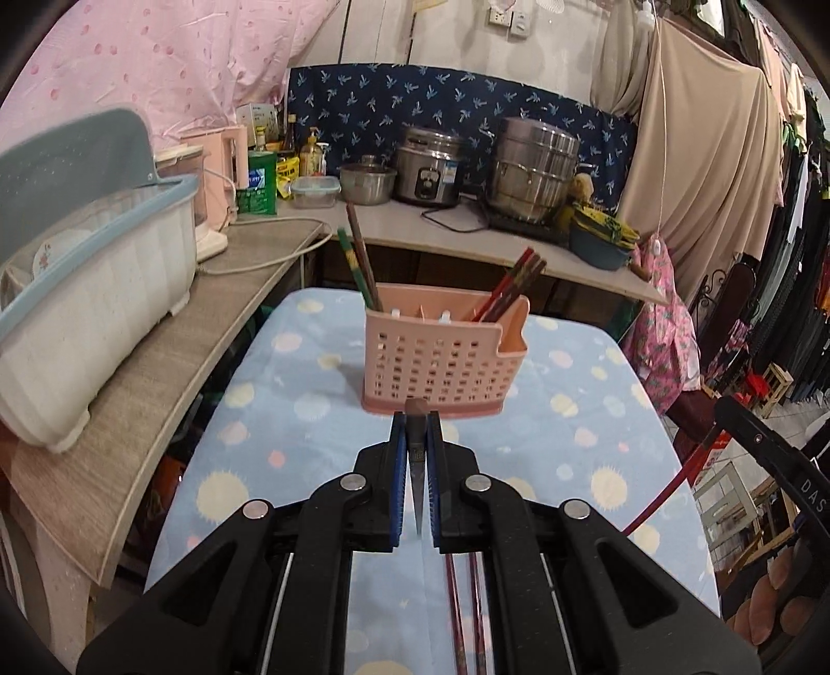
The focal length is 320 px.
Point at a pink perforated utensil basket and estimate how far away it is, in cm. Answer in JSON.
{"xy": [462, 366], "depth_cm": 34.3}
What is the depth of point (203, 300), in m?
0.407
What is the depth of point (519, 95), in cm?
91.5
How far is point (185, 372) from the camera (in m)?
0.300
